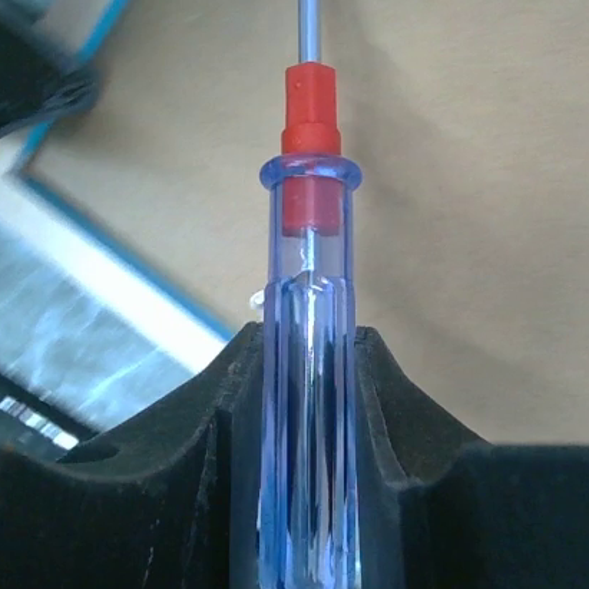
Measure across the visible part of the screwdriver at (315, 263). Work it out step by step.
Real span ≈ 1.9 cm
Edge pixels: (269, 263), (353, 264)
Span in the image = √((353 − 269)² + (264 − 263)²) = 84 px
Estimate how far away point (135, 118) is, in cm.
20.2
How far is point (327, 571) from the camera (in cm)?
11.6
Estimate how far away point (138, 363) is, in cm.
22.0
